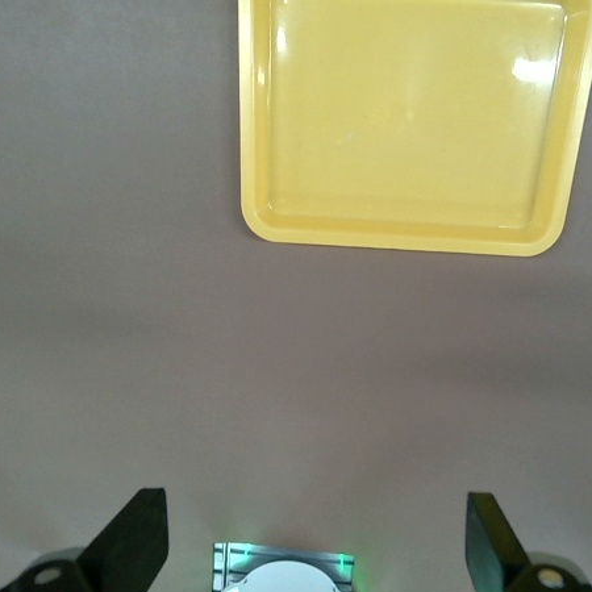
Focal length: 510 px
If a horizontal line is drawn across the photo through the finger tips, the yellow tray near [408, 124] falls above it.
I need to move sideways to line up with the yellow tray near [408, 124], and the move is 2.7 inches right.
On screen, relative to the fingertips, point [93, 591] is lower.
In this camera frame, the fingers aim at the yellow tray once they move up.
